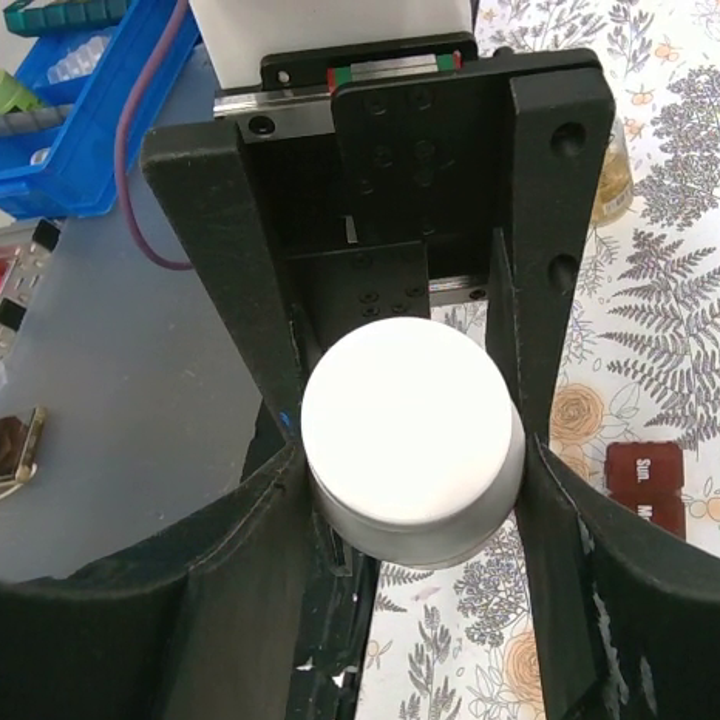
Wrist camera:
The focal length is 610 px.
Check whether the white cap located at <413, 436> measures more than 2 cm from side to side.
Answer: yes
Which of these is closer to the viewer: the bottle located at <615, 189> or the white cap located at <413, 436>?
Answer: The white cap sits closer.
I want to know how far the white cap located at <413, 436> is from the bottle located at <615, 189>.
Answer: The distance is about 34 cm.
